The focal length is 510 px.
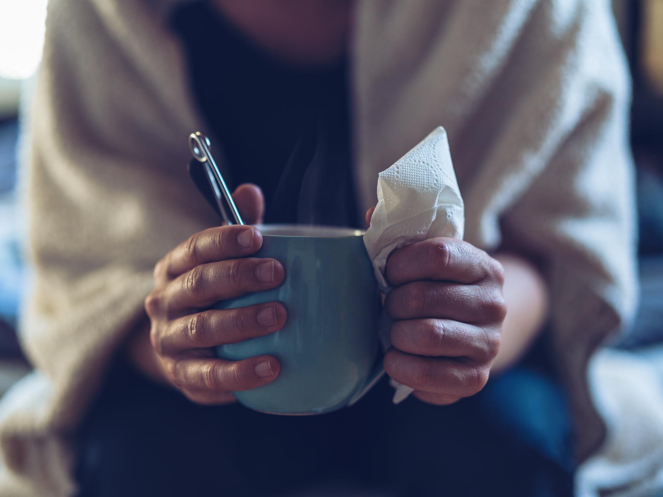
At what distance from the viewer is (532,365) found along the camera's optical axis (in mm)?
575

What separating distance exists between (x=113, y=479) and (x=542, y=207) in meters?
0.49

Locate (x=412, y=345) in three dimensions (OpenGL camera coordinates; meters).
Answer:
(0.04, -0.05, -0.25)

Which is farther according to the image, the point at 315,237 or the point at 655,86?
the point at 655,86

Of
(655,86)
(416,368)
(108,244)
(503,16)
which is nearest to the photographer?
(416,368)

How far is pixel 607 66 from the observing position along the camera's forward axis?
0.52 m

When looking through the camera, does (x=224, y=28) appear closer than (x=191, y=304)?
No

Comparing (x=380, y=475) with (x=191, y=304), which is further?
(x=380, y=475)

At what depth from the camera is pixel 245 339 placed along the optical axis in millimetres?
253

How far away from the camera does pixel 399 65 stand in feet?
1.69

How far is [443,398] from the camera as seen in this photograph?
0.91 ft

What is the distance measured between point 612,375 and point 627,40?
4.40ft

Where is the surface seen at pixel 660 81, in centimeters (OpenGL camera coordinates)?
(100, 50, -155)

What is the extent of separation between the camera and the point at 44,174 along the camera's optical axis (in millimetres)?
580

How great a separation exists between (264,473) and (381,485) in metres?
0.13

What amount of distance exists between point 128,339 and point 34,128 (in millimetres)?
276

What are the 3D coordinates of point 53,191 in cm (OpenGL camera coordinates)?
(-32, 6, -57)

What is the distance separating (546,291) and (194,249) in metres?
0.44

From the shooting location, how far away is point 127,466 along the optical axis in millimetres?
454

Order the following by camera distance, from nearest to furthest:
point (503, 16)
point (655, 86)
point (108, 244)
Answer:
point (503, 16) < point (108, 244) < point (655, 86)

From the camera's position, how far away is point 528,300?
52 cm

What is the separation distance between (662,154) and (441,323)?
162 cm

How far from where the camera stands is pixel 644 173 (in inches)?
50.7
